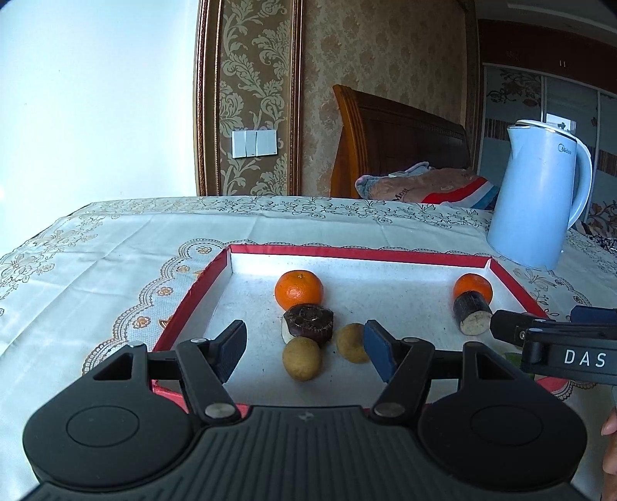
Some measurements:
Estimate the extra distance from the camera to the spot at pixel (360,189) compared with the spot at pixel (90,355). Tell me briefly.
Looks like 969 millimeters.
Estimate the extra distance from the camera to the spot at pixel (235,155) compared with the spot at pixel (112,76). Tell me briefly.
Looks like 304 millimeters.
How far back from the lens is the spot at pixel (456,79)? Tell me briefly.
Looks like 1978 millimeters.
